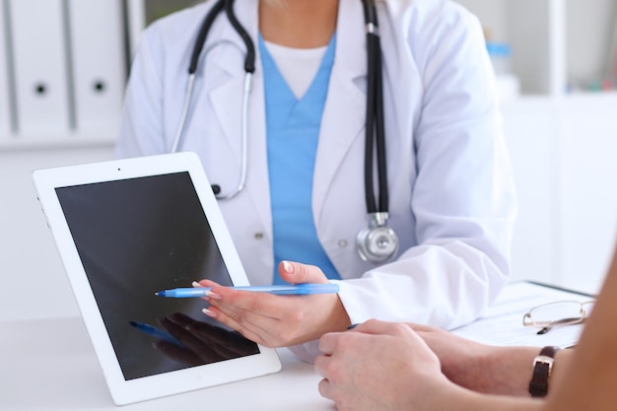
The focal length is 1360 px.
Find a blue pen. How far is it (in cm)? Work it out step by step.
Location: (255, 288)
Opposite edges: (155, 294), (338, 288)
Size in pixels = √((338 - 155)² + (294 - 288)²) = 183 px
Real size ≈ 16.7 cm
Depth = focal length × real size / size in pixels = 1360 × 16.7 / 183 = 124.1 cm
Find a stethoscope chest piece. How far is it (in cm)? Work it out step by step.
Location: (377, 239)
Opposite edges: (377, 213), (377, 262)
Size in pixels = 262 - 213 = 49 px
Real size ≈ 5.4 cm
Depth = focal length × real size / size in pixels = 1360 × 5.4 / 49 = 149.9 cm
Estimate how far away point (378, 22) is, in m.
1.620
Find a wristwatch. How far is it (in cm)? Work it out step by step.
Location: (542, 371)
Opposite edges: (534, 396), (549, 346)
Size in pixels = √((549 - 534)² + (396 - 346)²) = 52 px
Real size ≈ 4.4 cm
Depth = focal length × real size / size in pixels = 1360 × 4.4 / 52 = 115.1 cm
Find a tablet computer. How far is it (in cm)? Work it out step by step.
Location: (141, 261)
Opposite edges: (100, 163), (200, 387)
Size in pixels = √((200 - 100)² + (387 - 163)²) = 245 px
Real size ≈ 22.7 cm
Depth = focal length × real size / size in pixels = 1360 × 22.7 / 245 = 126.0 cm
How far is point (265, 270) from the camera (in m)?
1.565
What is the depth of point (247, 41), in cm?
162.7
